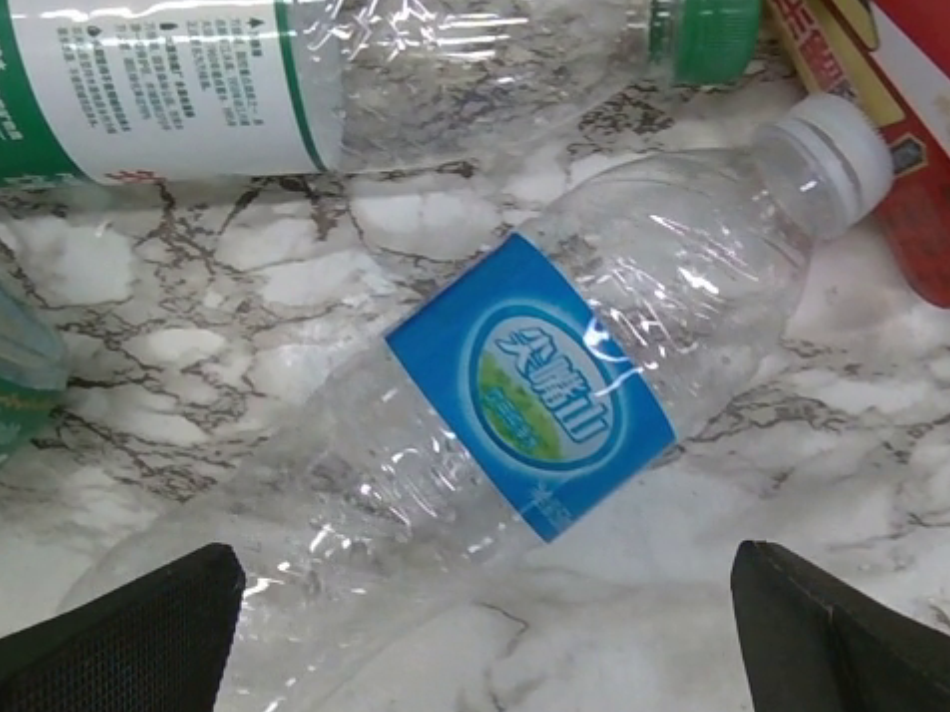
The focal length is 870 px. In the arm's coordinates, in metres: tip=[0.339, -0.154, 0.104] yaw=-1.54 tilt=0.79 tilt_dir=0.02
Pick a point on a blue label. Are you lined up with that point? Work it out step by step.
Blue label: pixel (521, 371)
Where the gripper would land if lowered straight down: (489, 521)
Error right in the picture ~ 0.007 m
Error up in the picture ~ 0.033 m
Picture right, in the arm's axes = (cos(yaw), sin(yaw)) = (cos(-1.54), sin(-1.54)) = (0.031, -1.000)
Picture up, in the arm's axes = (-sin(yaw), cos(yaw)) = (1.000, 0.031)
Move = error right * picture right + error up * picture up = 0.007 * (0.031, -1.000) + 0.033 * (1.000, 0.031) = (0.033, -0.006) m
Goal = tip + move = (0.339, -0.154) + (0.033, -0.006) = (0.372, -0.160) m
Length of the move = sqrt(0.033**2 + (-0.006)**2) = 0.034 m
Lined up (within 0.02 m)? 0.034 >= 0.02, so no
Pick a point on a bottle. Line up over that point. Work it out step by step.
Bottle: pixel (591, 342)
Where the gripper would land if lowered straight down: (489, 521)
Error right in the picture ~ 0.021 m
Error up in the picture ~ 0.038 m
Picture right, in the arm's axes = (cos(yaw), sin(yaw)) = (cos(-1.54), sin(-1.54)) = (0.031, -1.000)
Picture up, in the arm's axes = (-sin(yaw), cos(yaw)) = (1.000, 0.031)
Move = error right * picture right + error up * picture up = 0.021 * (0.031, -1.000) + 0.038 * (1.000, 0.031) = (0.039, -0.020) m
Goal = tip + move = (0.339, -0.154) + (0.039, -0.020) = (0.378, -0.174) m
Length of the move = sqrt(0.039**2 + (-0.020)**2) = 0.044 m
Lined up before moving (within 0.02 m)? 0.044 >= 0.02, so no
